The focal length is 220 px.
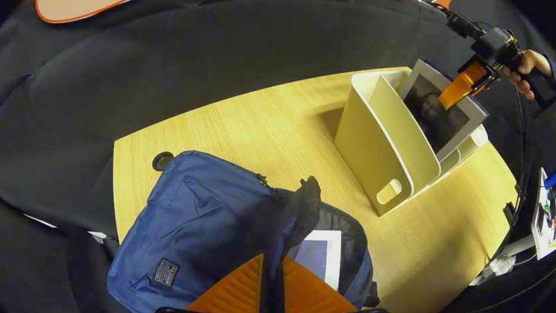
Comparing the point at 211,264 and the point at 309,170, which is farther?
the point at 309,170

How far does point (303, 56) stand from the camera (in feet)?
1.656

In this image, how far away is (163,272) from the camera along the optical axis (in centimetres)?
22.5

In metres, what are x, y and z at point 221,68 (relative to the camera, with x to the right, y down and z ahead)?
(-0.125, -0.231, 0.440)

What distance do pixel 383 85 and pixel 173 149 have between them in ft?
1.614

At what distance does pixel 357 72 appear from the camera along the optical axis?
655 millimetres

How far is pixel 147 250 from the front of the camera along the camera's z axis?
24.0 cm

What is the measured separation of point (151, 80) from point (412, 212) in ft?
2.155

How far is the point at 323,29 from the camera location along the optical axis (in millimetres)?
423

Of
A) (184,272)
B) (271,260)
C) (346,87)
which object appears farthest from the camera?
(346,87)

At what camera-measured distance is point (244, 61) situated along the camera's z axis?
447 millimetres

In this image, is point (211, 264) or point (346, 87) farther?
point (346, 87)

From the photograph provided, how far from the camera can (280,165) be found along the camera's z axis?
1.490ft

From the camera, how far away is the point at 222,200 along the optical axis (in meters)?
0.311

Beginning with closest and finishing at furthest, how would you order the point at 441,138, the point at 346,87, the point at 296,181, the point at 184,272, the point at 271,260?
the point at 271,260, the point at 184,272, the point at 441,138, the point at 296,181, the point at 346,87

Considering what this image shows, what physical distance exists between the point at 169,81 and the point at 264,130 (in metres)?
0.260

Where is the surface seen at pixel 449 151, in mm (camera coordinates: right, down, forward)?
(310, -17, 294)

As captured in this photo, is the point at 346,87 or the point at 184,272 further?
the point at 346,87

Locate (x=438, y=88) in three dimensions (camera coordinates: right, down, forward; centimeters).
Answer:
(28.3, -14.1, 27.9)

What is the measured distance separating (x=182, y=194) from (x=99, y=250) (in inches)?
19.41

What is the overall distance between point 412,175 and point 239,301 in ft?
1.322

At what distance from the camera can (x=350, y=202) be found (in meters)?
0.407

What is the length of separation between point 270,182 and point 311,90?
34.6 cm
